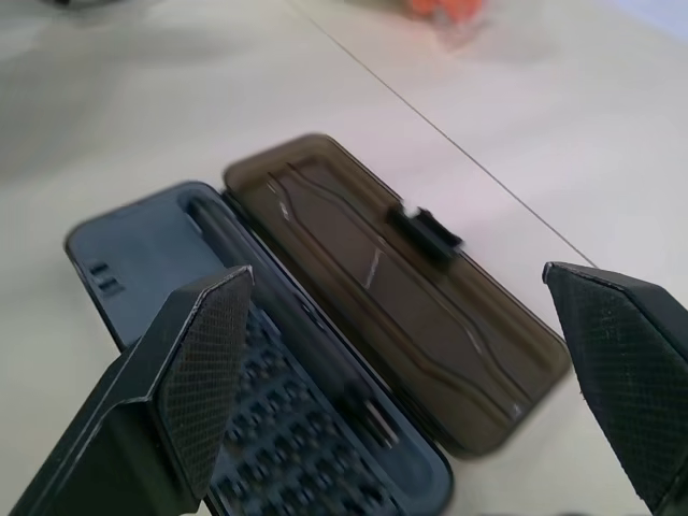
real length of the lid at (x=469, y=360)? 22 cm.
